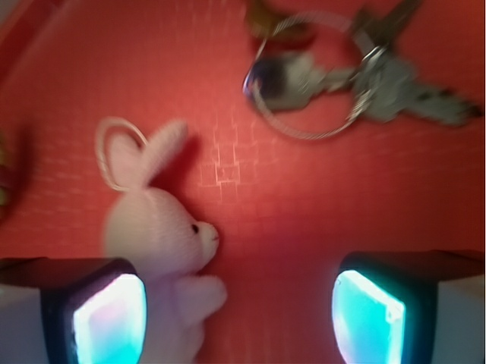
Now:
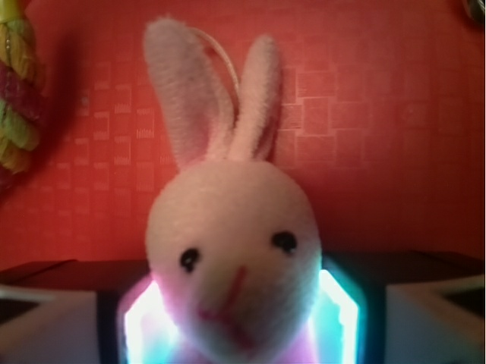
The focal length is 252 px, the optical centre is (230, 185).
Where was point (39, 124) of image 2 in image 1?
[10, 189]
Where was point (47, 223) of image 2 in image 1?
[18, 254]
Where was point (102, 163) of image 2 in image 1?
[53, 211]
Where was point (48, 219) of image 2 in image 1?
[19, 251]
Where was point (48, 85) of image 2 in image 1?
[13, 159]
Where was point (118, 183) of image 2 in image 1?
[64, 224]
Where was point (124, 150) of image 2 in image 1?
[66, 202]
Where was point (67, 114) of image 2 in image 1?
[28, 179]
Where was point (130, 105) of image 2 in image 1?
[68, 173]
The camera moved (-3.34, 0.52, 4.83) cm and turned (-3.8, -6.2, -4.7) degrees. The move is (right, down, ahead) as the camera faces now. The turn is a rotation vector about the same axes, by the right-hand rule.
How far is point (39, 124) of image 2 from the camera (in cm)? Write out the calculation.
Same point in image 1: (10, 189)
Lens distortion: too large to triangulate
Depth by eye ≈ 7.6 cm
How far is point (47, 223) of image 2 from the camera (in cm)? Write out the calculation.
Same point in image 1: (18, 254)
Lens distortion: too large to triangulate
Depth by eye ≈ 8.9 cm
